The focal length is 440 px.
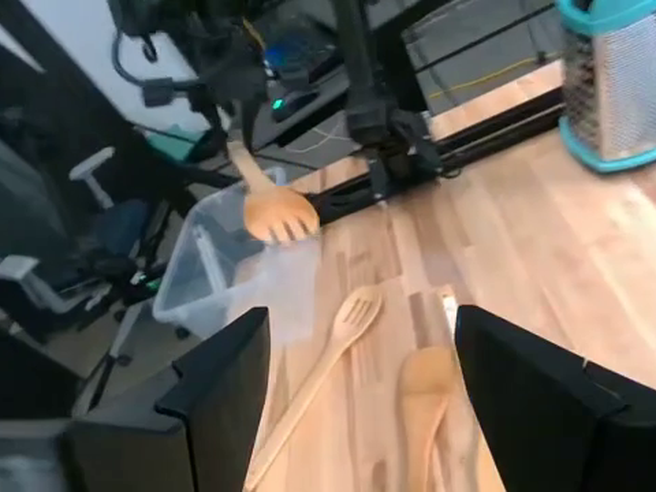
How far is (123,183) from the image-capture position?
2.50 meters

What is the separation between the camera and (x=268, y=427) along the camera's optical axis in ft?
1.87

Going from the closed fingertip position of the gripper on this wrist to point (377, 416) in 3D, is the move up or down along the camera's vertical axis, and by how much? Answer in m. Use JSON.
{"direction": "down", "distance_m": 0.177}

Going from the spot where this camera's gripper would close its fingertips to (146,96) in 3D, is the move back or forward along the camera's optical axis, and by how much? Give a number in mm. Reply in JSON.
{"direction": "forward", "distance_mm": 354}

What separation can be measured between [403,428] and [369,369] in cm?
9.0

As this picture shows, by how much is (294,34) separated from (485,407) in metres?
1.47

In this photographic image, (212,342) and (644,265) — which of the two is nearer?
(212,342)

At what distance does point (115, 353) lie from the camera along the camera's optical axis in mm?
2389

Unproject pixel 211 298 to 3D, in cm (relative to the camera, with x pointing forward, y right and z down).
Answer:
(55.5, -14.7, 6.6)

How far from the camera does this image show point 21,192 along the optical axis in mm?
2368

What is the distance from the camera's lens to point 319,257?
2.482 ft

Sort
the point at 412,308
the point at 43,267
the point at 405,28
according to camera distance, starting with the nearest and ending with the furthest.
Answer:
the point at 412,308
the point at 405,28
the point at 43,267

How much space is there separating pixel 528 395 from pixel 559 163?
65.3 centimetres

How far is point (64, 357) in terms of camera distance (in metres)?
2.74

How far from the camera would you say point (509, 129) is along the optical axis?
0.72 meters

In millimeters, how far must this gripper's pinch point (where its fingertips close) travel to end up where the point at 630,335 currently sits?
441

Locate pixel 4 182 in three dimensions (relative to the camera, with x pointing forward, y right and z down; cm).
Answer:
(231.9, -171.3, -33.7)

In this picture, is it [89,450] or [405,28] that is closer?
[89,450]

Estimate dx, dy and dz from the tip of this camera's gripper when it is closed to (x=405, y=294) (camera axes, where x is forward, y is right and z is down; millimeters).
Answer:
(501, 96, 48)

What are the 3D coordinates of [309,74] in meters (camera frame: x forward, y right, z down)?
(1.120, -0.047, -0.435)

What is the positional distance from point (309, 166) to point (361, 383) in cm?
55.1

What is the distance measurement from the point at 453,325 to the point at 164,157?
0.51m

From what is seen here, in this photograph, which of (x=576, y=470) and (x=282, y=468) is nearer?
(x=576, y=470)

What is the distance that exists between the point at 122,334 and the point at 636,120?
99.95 inches

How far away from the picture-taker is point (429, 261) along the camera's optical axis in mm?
629

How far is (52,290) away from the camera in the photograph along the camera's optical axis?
206.4cm

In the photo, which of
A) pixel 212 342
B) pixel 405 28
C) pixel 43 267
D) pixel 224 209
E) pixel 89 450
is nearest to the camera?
pixel 89 450
